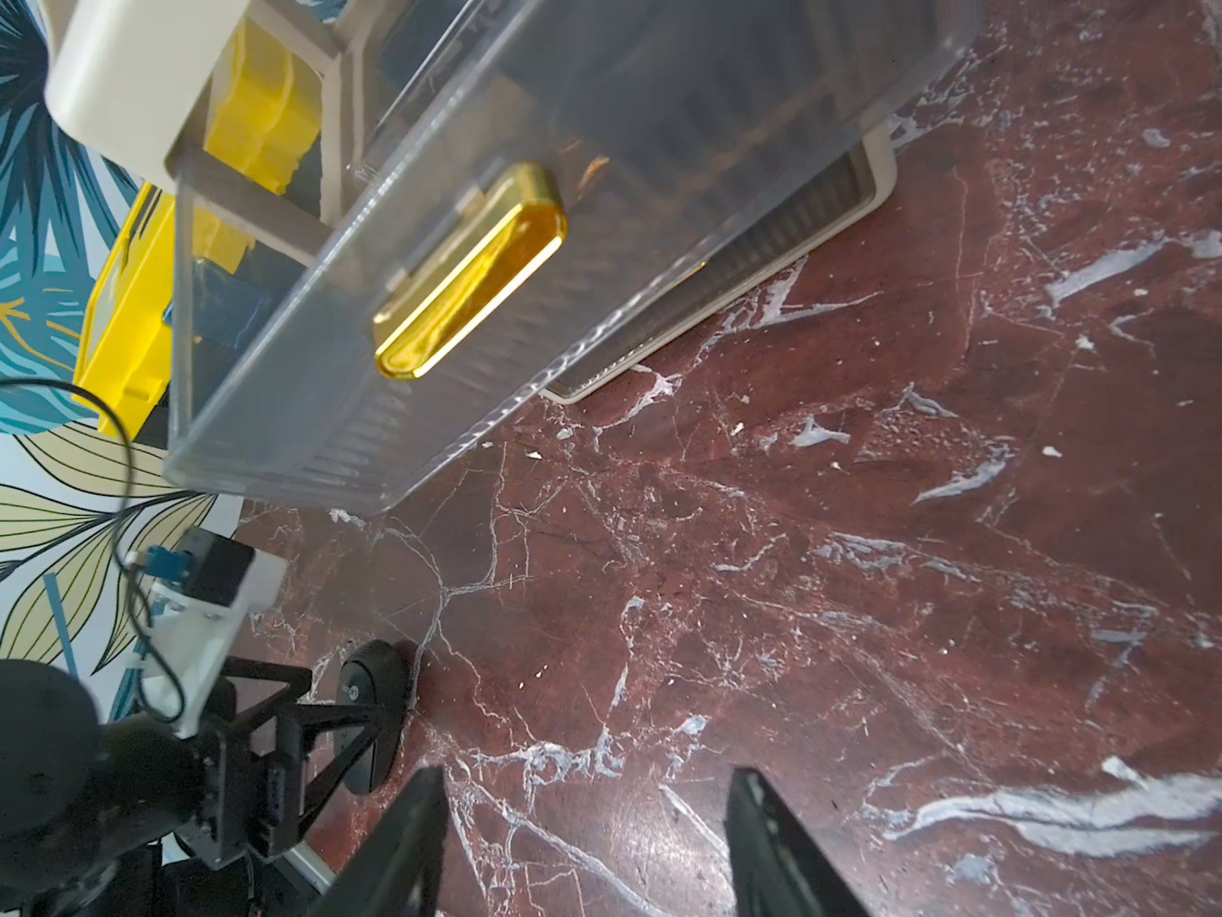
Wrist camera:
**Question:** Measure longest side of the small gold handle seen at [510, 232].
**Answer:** Looks like 4.8 cm.

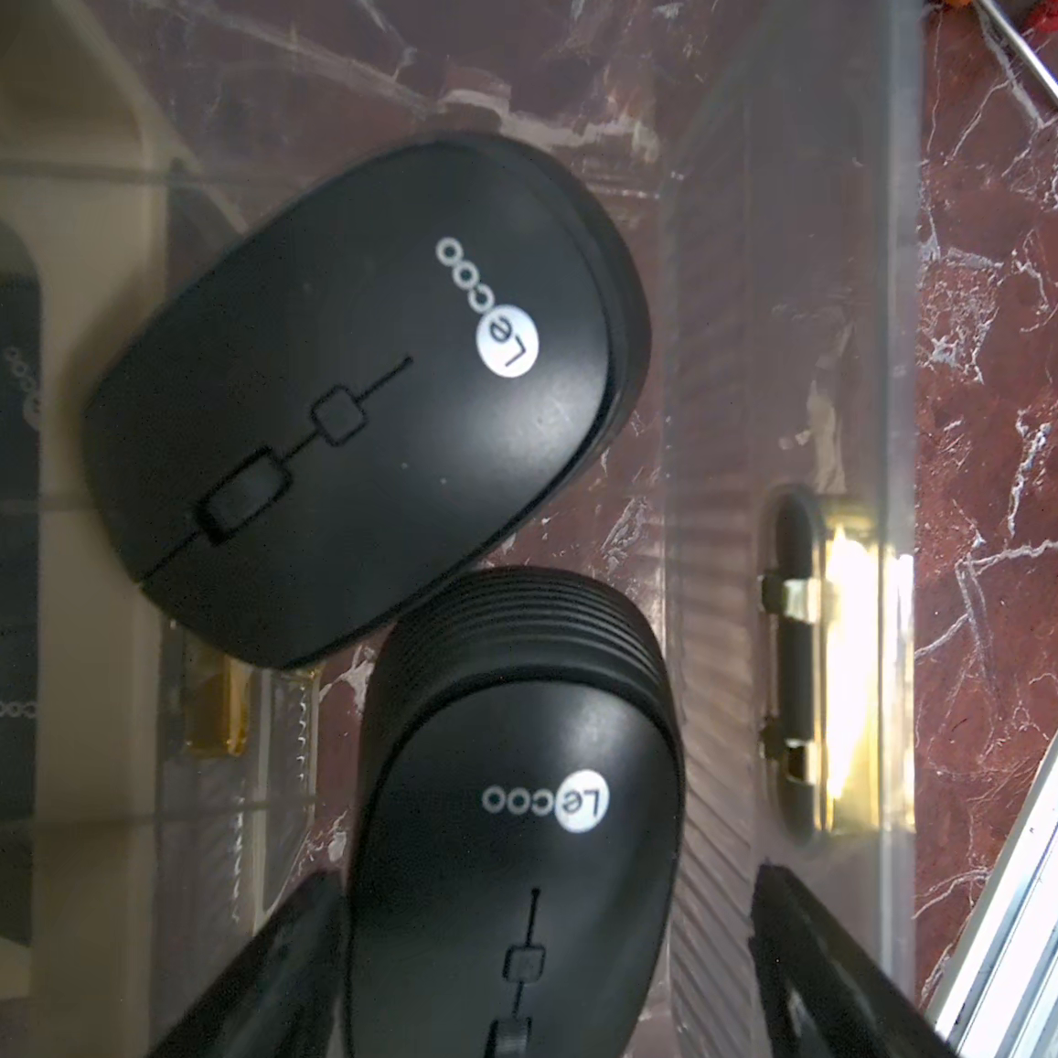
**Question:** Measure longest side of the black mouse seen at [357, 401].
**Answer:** Looks like 9.1 cm.

